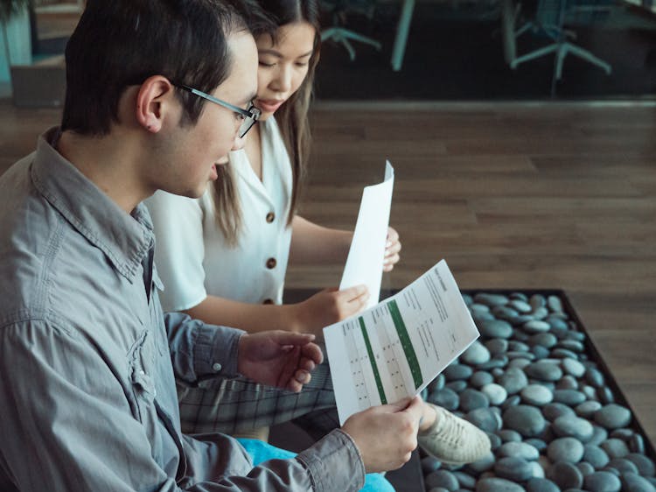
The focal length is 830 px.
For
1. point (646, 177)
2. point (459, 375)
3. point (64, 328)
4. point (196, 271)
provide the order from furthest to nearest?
point (646, 177) → point (459, 375) → point (196, 271) → point (64, 328)

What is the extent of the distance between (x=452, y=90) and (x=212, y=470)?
4.46 m

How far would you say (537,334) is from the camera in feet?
8.31

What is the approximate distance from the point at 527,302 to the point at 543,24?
9.76 ft

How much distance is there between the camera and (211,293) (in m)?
1.70

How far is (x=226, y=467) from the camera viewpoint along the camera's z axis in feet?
3.98

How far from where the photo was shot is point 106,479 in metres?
0.83

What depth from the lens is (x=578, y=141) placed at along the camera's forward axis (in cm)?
452

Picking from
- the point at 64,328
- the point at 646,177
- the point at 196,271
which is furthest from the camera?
the point at 646,177

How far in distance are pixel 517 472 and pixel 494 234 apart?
151cm

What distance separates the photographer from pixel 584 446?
2.07 metres

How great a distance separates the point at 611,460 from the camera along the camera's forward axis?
2020 mm

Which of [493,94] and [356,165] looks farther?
[493,94]

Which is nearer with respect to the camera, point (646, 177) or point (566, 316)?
point (566, 316)

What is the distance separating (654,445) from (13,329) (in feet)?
5.65

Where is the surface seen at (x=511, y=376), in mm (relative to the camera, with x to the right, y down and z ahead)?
(517, 369, 2330)

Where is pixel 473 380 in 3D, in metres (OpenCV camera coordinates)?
(0.41, 0.38, 2.34)

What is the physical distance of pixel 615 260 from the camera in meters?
3.08

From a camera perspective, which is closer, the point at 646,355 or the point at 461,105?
the point at 646,355

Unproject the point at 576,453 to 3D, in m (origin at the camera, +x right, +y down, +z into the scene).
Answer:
(0.61, 0.51, 2.03)

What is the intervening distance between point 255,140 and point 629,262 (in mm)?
1865

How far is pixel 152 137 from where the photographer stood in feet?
3.13

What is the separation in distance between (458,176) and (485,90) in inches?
61.8
